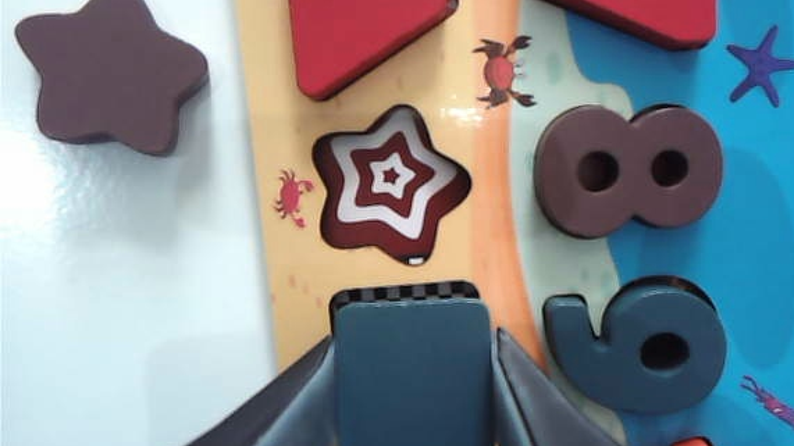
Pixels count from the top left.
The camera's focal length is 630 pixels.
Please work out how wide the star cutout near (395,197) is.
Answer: 3.1 cm
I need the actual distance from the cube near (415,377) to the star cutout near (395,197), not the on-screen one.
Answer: 3.8 cm
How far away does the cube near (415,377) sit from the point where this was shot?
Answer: 12.0 cm
